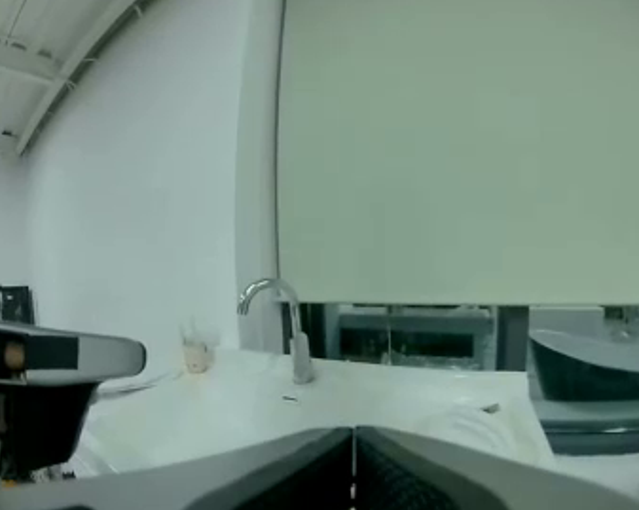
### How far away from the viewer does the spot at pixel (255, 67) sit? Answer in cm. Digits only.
94.1

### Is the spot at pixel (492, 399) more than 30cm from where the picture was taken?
yes

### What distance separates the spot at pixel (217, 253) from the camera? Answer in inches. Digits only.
35.1

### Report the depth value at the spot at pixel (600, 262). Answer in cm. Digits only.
53.1

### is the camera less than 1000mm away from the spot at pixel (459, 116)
yes

